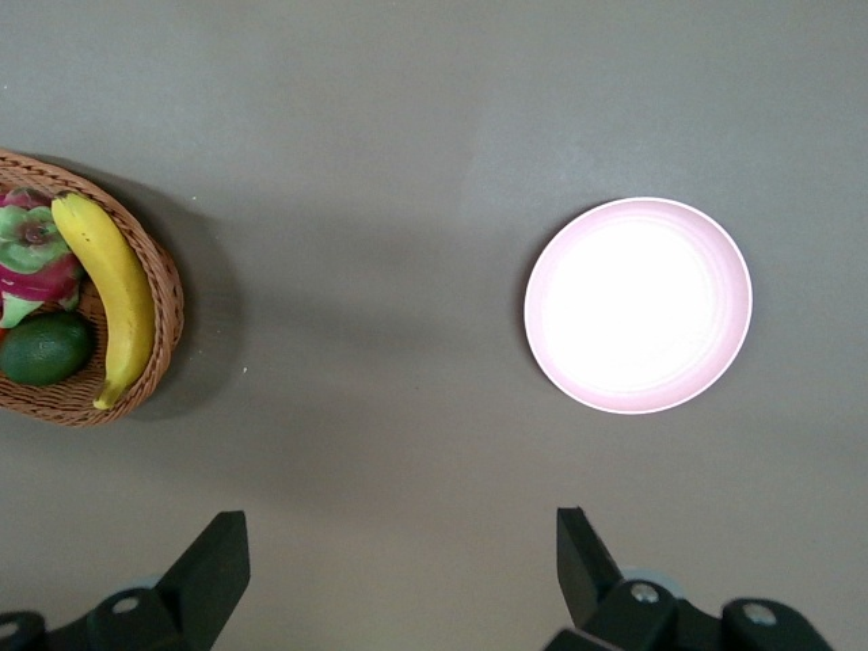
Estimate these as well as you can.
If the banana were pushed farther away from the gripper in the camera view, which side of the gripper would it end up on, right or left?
left
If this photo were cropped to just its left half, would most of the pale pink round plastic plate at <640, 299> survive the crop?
no
